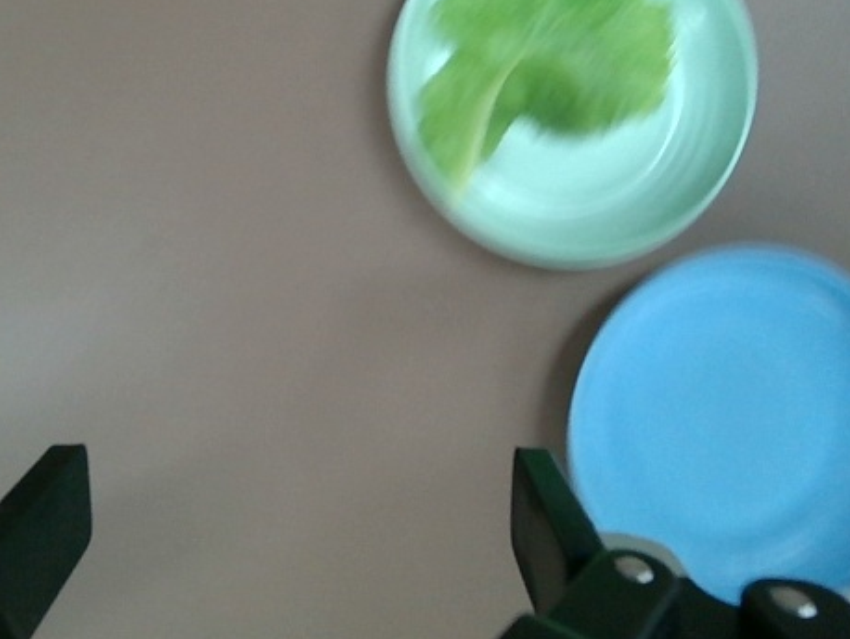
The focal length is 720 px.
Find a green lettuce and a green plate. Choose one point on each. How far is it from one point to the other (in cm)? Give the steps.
Green lettuce: pixel (559, 41), depth ≈ 38.7 cm
Green plate: pixel (596, 199), depth ≈ 40.2 cm
Offset in the image plane ≈ 8.8 cm
Depth offset = 40.2 − 38.7 = 1.5 cm
Total distance = √(offset in the image plane² + depth offset²) = √(8.8² + 1.5²) = 8.9 cm
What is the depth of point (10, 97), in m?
0.401
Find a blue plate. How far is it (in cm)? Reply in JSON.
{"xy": [750, 411], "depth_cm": 40.3}
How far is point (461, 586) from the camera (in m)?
0.401
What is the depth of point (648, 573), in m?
0.102
